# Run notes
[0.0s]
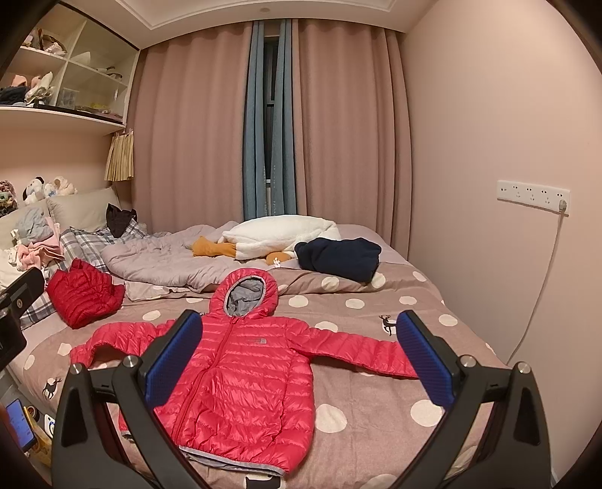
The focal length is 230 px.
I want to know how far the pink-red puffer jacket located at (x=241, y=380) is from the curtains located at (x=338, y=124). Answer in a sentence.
The estimated distance from the curtains located at (x=338, y=124) to the pink-red puffer jacket located at (x=241, y=380) is 1581 mm.
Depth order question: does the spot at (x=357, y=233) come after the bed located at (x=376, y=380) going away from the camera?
Yes.
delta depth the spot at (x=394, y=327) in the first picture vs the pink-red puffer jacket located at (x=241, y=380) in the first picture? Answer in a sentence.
Behind the pink-red puffer jacket located at (x=241, y=380) in the first picture, at a greater camera distance, sits the spot at (x=394, y=327) in the first picture, by 217 mm.
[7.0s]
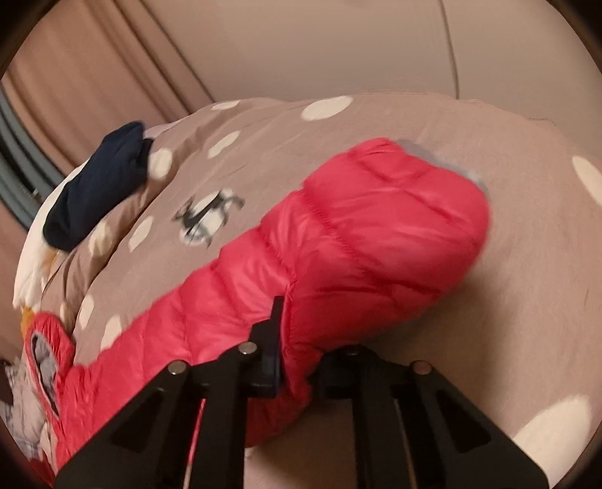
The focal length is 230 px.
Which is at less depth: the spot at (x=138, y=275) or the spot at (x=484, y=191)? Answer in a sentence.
Depth-wise, of the spot at (x=138, y=275) and the spot at (x=484, y=191), the nearer is the spot at (x=484, y=191).
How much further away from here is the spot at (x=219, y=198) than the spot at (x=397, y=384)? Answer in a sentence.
Relative to the spot at (x=397, y=384), the spot at (x=219, y=198) is further back by 172 mm.
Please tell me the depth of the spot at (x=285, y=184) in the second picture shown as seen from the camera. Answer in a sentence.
By my estimate, the spot at (x=285, y=184) in the second picture shown is 195 mm from the camera.
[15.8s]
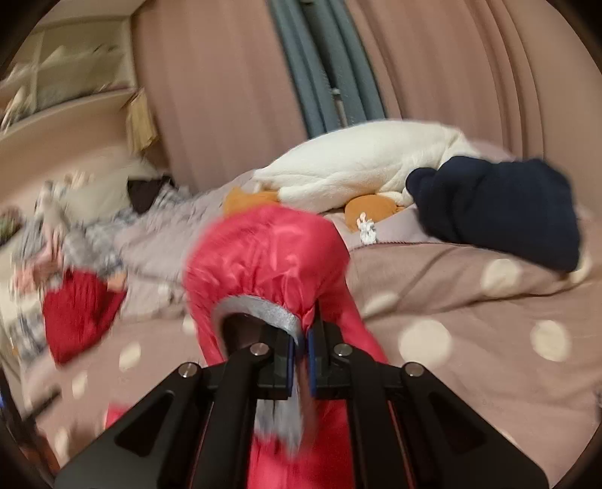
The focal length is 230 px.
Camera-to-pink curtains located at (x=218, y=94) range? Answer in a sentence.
Looking through the camera, the pink curtains located at (x=218, y=94) are about 1031 mm away.
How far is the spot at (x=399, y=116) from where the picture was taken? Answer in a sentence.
The camera sees the spot at (x=399, y=116) at a depth of 797 mm.
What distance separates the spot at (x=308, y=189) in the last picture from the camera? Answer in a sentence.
The spot at (x=308, y=189) in the last picture lies at roughly 467 mm from the camera.
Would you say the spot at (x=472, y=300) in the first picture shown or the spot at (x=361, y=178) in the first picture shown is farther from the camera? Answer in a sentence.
From the camera's viewpoint, the farther of the spot at (x=472, y=300) in the first picture shown and the spot at (x=361, y=178) in the first picture shown is the spot at (x=361, y=178) in the first picture shown.
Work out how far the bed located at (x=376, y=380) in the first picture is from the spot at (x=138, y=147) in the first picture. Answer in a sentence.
distance from the bed located at (x=376, y=380) in the first picture to the spot at (x=138, y=147) in the first picture is roughly 2147 mm
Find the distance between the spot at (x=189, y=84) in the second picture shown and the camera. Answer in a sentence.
From the lens, the spot at (x=189, y=84) in the second picture shown is about 915 mm away.
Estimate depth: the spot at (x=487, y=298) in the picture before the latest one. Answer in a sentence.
Along the camera's viewing axis, the spot at (x=487, y=298) in the picture before the latest one is 82 mm out.
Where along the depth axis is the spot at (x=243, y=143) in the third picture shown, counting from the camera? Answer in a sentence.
The estimated depth of the spot at (x=243, y=143) in the third picture shown from the camera is 1159 mm.
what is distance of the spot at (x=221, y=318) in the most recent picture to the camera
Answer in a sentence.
The distance from the camera to the spot at (x=221, y=318) in the most recent picture comes out to 105 mm.
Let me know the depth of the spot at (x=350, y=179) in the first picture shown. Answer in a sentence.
The range from the camera to the spot at (x=350, y=179) in the first picture shown is 1548 mm.
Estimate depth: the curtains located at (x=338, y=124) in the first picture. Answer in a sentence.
The curtains located at (x=338, y=124) in the first picture lies at roughly 1445 mm from the camera.
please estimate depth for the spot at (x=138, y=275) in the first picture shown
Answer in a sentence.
The spot at (x=138, y=275) in the first picture shown appears at a camera distance of 890 mm.
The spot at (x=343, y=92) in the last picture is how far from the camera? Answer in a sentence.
Seen from the camera, the spot at (x=343, y=92) in the last picture lies at a depth of 843 mm.
